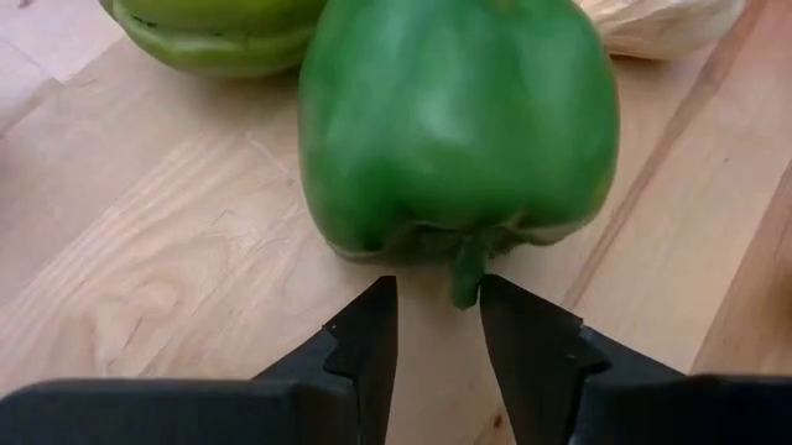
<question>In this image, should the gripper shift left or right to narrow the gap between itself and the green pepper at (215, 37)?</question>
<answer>left</answer>
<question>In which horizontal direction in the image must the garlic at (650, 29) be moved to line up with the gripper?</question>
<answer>left</answer>
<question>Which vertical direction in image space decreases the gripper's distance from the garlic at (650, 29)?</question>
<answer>up</answer>
